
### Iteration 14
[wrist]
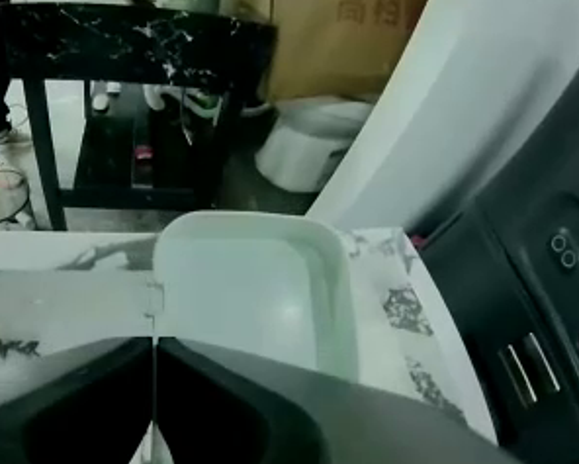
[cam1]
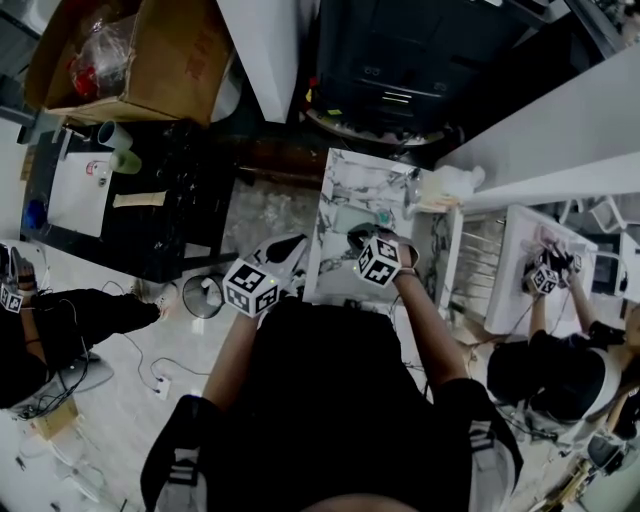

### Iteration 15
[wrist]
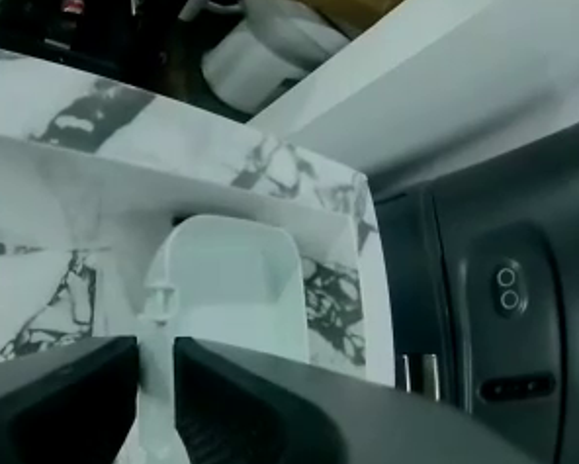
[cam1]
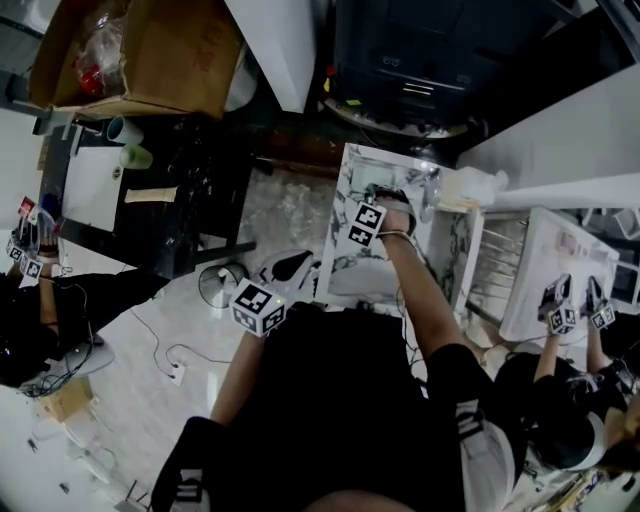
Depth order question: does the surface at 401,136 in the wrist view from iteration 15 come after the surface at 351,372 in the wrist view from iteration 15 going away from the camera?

Yes

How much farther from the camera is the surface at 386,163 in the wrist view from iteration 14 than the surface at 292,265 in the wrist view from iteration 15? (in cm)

45.2

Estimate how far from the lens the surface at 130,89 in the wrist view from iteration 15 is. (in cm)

7.4

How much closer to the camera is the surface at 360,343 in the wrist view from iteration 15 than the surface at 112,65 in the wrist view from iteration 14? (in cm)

26.3

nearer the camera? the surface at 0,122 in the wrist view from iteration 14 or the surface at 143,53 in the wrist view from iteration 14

surface at 143,53 in the wrist view from iteration 14

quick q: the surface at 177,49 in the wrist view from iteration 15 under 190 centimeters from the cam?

Yes

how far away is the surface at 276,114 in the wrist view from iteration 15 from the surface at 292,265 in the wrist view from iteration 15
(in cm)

47.4

